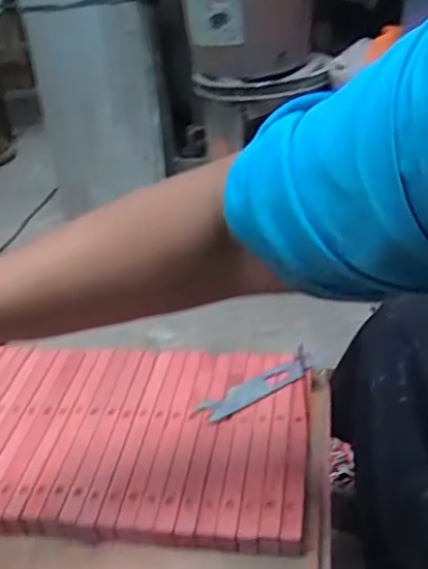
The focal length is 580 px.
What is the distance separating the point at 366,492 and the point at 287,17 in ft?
3.52

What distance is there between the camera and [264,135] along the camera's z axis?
310mm

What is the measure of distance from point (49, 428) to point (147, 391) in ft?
0.33

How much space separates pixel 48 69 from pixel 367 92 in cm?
140.6

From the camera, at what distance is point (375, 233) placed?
26.5 centimetres

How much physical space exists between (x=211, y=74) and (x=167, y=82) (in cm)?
26.4

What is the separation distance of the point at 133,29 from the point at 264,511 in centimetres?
137.7

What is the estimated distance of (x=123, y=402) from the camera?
548 millimetres

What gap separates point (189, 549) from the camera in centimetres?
42.6

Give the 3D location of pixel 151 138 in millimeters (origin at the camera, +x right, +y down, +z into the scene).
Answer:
(-165, -356, 1597)

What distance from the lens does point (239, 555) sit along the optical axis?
16.50 inches

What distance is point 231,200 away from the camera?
1.059 ft

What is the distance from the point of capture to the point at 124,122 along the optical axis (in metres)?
1.54

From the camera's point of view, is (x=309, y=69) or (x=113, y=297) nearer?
(x=113, y=297)

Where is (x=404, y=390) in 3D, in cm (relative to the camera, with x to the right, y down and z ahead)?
(17.4, 10.1, 52.3)

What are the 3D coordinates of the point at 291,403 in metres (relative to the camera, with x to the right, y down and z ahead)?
(0.071, 0.114, 0.527)

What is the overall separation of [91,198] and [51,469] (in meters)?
1.19

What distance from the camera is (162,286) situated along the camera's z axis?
0.35 m

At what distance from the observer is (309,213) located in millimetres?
281
